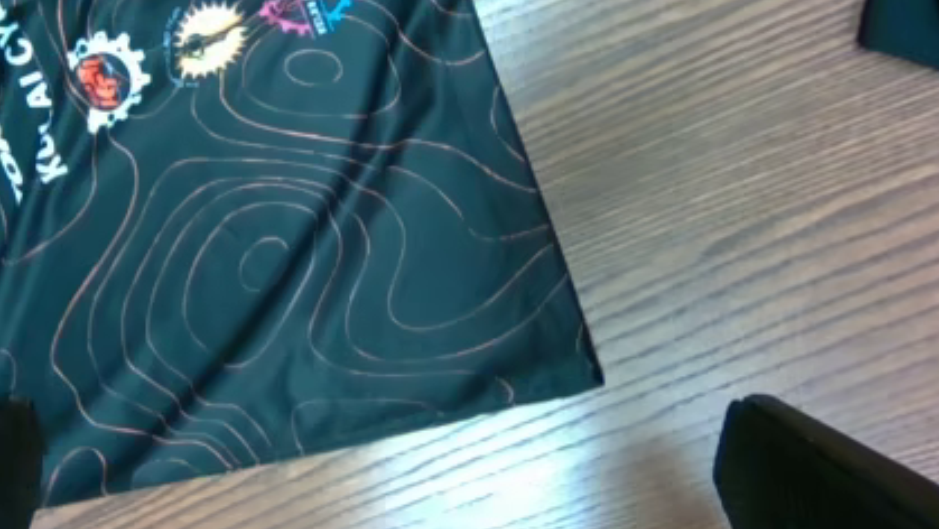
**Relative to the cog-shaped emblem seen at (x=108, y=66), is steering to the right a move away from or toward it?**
away from

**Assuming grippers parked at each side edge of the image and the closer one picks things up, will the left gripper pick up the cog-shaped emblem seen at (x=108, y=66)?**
yes

